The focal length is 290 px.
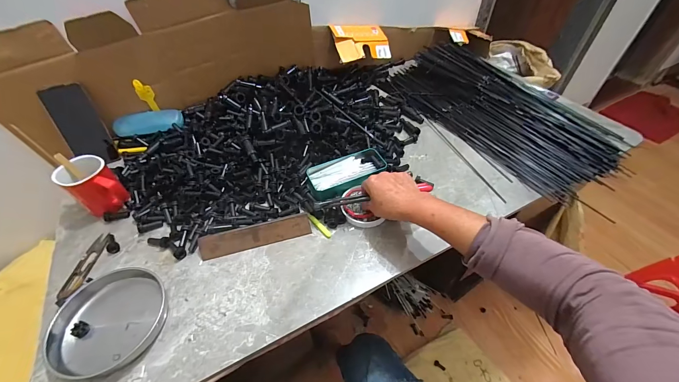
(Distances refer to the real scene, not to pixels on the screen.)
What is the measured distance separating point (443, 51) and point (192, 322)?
3.059 feet

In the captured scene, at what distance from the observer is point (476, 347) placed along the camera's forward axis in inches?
42.26

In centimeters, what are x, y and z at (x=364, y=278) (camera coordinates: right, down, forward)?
(3.9, 13.6, 44.6)

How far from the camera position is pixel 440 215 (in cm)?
37.4

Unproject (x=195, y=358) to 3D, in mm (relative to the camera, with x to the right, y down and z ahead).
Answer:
(-190, 221, 378)

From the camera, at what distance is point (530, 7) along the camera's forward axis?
1834 millimetres

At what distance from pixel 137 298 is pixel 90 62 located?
0.510 metres

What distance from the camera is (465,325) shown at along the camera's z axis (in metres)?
1.228

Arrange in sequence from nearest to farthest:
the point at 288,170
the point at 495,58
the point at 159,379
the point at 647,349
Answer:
the point at 647,349, the point at 159,379, the point at 288,170, the point at 495,58

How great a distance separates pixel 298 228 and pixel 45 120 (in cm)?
63.1

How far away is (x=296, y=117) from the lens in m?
0.644

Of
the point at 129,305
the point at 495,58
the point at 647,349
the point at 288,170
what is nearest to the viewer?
the point at 647,349

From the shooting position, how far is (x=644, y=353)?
0.195m

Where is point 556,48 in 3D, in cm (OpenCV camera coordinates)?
(130.4, -85.7, 171.9)

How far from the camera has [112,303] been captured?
0.422m

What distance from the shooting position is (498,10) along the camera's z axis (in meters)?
2.028

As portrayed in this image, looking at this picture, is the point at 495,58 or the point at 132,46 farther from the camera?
the point at 495,58

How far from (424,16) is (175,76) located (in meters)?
0.864

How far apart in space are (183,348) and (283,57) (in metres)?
0.697

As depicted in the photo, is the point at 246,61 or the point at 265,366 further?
the point at 265,366

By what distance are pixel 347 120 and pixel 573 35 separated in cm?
176.9

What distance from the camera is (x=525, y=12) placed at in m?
1.866

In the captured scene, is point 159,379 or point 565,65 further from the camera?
point 565,65
